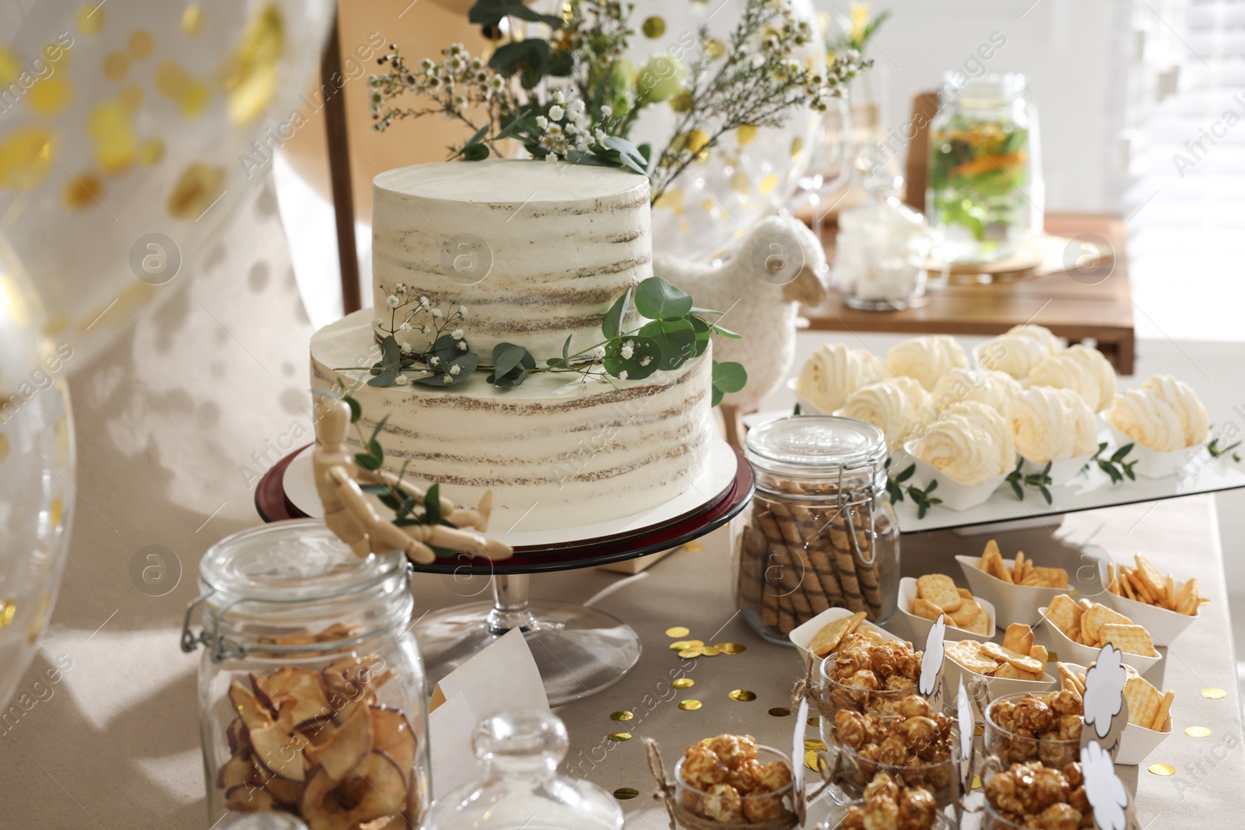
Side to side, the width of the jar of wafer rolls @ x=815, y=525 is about 0.097 m.
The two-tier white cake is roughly 0.227 m across.
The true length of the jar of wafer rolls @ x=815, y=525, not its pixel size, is 0.145 m.
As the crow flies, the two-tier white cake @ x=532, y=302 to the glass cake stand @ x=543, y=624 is 0.252 m.
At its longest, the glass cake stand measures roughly 0.301 m.
